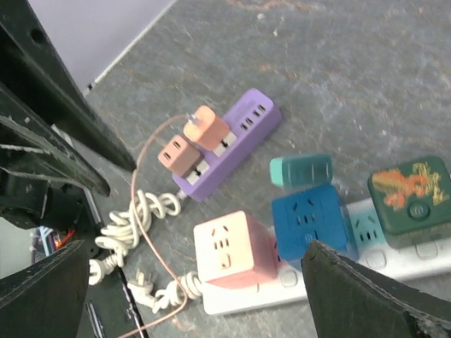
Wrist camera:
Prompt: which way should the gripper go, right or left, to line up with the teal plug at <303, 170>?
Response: right

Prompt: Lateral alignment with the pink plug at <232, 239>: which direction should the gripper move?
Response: right

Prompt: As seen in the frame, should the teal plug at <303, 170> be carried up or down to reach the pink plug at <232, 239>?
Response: down

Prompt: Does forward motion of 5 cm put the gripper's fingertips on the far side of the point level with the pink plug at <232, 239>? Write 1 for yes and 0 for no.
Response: 0

